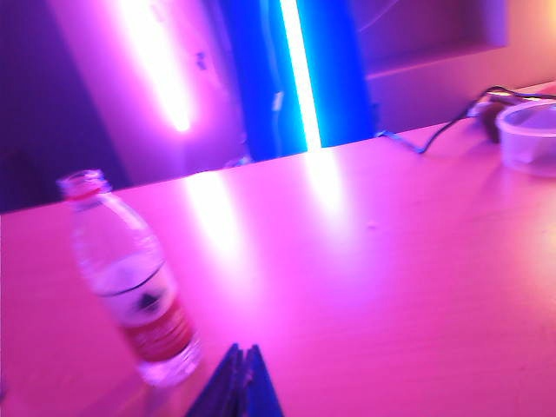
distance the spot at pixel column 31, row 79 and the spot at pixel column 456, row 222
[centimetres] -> 176.0 centimetres
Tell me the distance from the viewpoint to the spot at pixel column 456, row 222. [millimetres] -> 548 millimetres
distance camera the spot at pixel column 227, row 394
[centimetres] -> 8.0 centimetres
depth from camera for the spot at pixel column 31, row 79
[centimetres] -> 163.1 centimetres
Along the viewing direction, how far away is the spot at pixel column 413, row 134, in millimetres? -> 891 millimetres
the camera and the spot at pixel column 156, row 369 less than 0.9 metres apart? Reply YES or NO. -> YES
